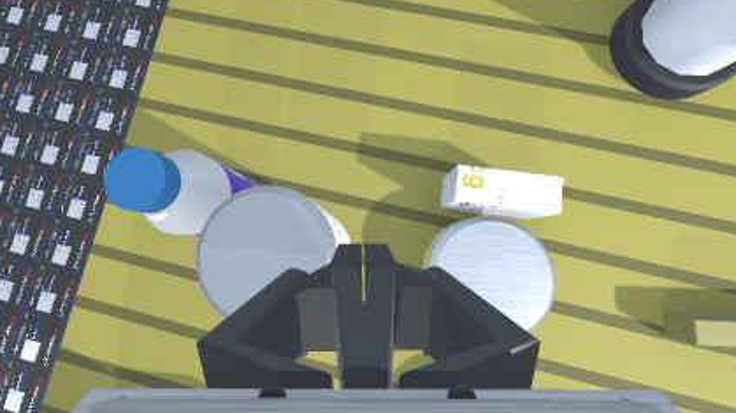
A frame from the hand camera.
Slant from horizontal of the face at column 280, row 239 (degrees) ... 0
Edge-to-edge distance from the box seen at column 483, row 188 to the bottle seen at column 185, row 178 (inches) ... 5.5
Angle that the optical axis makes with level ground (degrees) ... 84
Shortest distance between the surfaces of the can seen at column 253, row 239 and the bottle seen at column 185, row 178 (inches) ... 0.5
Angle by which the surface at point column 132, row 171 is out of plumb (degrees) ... 90
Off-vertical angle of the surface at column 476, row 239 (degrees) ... 90
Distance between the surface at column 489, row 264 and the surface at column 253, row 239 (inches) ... 6.3
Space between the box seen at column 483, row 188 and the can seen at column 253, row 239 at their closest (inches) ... 3.0
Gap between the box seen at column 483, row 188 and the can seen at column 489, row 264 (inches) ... 0.2
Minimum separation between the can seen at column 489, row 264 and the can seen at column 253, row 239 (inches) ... 2.2
